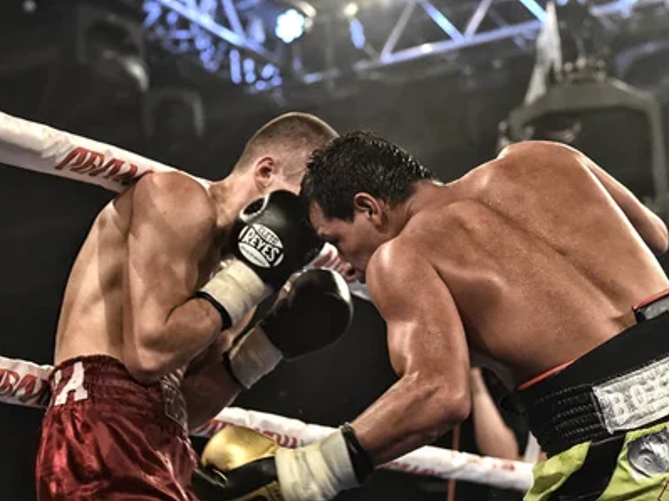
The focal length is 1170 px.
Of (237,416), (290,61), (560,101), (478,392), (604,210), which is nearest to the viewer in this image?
(604,210)

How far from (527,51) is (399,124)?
2.85 ft

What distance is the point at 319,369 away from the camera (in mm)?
4066

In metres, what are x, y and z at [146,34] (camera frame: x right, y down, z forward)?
(-0.89, -1.03, 5.57)

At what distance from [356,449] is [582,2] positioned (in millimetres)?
4387

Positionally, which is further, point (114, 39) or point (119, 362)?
point (114, 39)

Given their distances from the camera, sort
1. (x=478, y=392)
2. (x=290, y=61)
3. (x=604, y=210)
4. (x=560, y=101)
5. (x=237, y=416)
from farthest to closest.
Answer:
(x=290, y=61) → (x=560, y=101) → (x=478, y=392) → (x=237, y=416) → (x=604, y=210)

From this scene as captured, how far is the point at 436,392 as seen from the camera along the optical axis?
162 centimetres

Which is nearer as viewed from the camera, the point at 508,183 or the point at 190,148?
the point at 508,183

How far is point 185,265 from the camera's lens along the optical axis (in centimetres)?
192

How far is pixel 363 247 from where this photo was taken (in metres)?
1.91

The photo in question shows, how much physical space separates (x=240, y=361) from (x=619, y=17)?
4066 mm

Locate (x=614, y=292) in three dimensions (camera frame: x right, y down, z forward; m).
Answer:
(0.41, 0.06, 1.74)

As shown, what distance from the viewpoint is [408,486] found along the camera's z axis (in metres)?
3.68

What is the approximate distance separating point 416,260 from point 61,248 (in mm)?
4478

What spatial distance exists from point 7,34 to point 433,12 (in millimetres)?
2103

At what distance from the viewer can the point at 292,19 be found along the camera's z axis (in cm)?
583

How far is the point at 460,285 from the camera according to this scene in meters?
1.73

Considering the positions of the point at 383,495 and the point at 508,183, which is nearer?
the point at 508,183

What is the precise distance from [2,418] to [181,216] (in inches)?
80.6

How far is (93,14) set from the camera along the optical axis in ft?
17.2

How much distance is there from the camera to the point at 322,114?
6.31m

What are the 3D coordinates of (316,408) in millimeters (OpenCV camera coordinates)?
(-63, 540, 4005)
